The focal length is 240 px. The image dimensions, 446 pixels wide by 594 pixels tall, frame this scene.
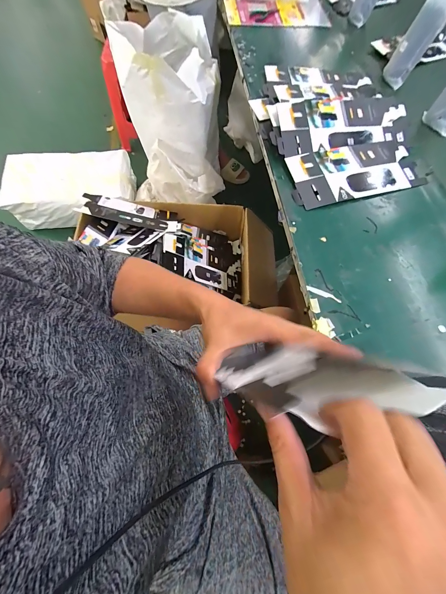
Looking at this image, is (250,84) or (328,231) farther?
(250,84)

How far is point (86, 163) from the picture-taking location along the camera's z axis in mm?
1291

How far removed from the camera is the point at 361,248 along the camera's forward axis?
50.4 centimetres

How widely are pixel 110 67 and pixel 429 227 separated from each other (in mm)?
1670

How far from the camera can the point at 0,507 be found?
16.7 cm

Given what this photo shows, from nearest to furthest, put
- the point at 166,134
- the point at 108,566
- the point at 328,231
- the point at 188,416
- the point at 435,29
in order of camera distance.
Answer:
the point at 108,566, the point at 188,416, the point at 328,231, the point at 435,29, the point at 166,134

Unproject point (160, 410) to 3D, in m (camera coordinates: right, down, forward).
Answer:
(-0.092, 0.167, 0.355)

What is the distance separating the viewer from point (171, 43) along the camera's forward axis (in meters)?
0.98

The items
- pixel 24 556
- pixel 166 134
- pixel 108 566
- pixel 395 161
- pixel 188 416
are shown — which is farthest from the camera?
pixel 166 134

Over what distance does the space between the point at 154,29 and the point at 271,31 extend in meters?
0.46

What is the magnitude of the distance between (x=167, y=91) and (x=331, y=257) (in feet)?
3.04

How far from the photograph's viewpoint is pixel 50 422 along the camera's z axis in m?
0.21

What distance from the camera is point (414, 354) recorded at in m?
0.42

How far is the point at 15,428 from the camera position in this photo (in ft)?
0.58

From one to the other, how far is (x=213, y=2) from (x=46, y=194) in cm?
117.5

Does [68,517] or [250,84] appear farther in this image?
[250,84]

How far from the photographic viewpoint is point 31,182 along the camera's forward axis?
129.4 centimetres

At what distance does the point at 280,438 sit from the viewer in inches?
5.79

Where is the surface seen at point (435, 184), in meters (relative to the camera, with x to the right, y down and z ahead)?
(0.519, -0.277, 0.590)

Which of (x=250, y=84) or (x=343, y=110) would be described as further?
(x=250, y=84)

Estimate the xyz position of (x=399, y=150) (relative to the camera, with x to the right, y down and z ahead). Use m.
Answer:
(0.449, -0.373, 0.614)

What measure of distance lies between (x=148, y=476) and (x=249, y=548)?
0.971 feet

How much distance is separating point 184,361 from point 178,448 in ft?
0.55
